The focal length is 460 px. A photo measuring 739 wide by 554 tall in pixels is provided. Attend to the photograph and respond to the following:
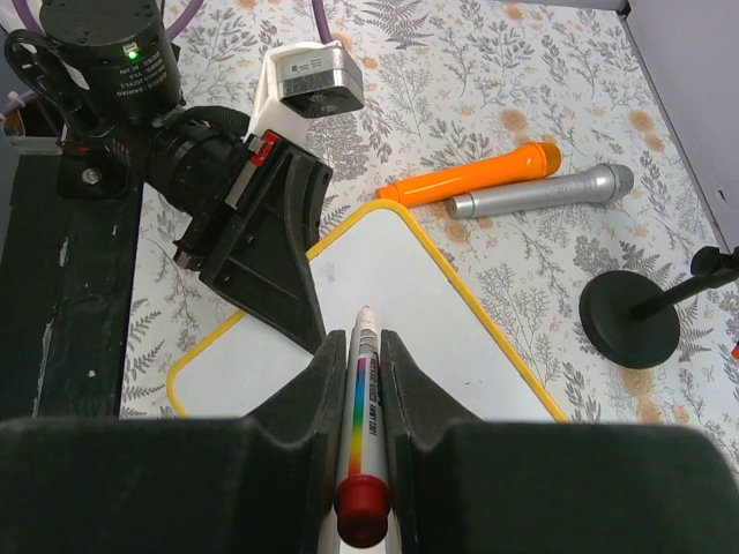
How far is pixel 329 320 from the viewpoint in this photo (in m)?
0.28

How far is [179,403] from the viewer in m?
0.31

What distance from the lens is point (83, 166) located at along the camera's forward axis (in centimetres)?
48.5

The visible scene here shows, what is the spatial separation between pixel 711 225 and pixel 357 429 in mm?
691

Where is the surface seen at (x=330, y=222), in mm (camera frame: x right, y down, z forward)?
(-44, -67, 509)

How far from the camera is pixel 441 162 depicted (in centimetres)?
56.5

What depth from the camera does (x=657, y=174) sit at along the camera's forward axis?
0.61m

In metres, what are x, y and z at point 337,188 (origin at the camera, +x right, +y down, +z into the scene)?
(-0.037, -0.108, 0.527)

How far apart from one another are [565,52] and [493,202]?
1.126 ft

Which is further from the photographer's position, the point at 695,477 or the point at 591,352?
the point at 591,352

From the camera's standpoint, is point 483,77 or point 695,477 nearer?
point 695,477

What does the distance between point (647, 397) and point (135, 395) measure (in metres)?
0.52

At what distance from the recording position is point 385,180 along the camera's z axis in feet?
1.78

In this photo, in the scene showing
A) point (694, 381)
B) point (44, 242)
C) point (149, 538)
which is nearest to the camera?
point (149, 538)

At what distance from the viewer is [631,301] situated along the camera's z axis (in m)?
0.51

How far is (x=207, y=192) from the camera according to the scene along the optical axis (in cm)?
27.4

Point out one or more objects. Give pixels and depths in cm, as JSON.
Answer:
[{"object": "marker", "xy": [363, 398], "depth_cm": 10.6}]

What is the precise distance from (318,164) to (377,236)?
0.06 metres
